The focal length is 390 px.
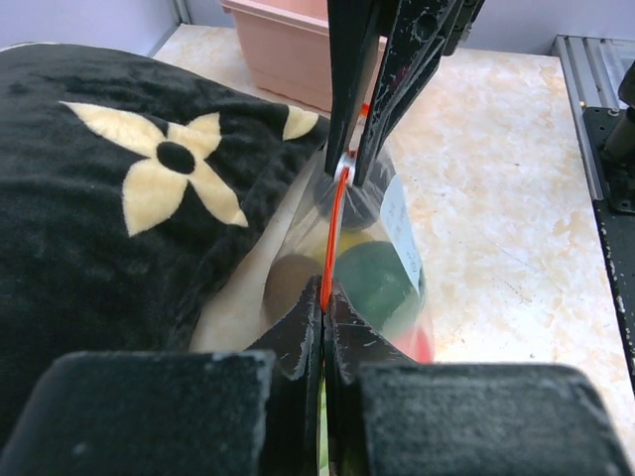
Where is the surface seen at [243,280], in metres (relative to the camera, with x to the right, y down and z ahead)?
(-0.086, 0.045, 0.423)

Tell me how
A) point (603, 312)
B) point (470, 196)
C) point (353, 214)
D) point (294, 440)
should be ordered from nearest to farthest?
point (294, 440) → point (353, 214) → point (603, 312) → point (470, 196)

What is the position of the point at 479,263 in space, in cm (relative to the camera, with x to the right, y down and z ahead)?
(17.4, 2.7, 42.7)

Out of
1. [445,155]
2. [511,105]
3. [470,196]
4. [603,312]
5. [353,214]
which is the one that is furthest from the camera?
[511,105]

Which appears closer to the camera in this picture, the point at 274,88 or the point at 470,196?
the point at 470,196

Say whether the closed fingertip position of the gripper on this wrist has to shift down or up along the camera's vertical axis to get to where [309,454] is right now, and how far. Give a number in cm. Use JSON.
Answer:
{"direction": "down", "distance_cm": 2.1}

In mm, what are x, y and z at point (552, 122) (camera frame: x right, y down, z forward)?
(334, -169, 558)

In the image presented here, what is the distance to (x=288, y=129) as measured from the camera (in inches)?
17.38

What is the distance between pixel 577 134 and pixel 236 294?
0.518m

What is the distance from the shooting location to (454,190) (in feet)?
1.605

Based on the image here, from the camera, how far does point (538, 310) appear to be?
0.393 meters

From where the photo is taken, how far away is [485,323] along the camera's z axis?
0.387m

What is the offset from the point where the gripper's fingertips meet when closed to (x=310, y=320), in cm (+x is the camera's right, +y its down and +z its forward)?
(-0.4, 0.2, -4.8)

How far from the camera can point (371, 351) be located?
81 mm

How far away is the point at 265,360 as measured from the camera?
1.39 inches

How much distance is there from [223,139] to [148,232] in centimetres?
12.2

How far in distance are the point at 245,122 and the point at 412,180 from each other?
0.740 ft

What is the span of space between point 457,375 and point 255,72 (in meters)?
0.631

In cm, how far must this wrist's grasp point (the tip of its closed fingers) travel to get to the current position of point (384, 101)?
8.1

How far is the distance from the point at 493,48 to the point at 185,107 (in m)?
0.628

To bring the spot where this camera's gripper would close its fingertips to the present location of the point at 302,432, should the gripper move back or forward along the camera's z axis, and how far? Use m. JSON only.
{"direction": "back", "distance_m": 0.091}

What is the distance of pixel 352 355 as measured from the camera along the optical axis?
7.8 centimetres

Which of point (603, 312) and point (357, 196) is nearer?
point (357, 196)

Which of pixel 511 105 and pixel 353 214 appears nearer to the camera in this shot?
pixel 353 214

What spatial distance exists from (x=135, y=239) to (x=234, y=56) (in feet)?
1.728

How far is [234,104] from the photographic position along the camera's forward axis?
1.273 feet

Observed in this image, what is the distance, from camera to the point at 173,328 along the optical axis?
0.311m
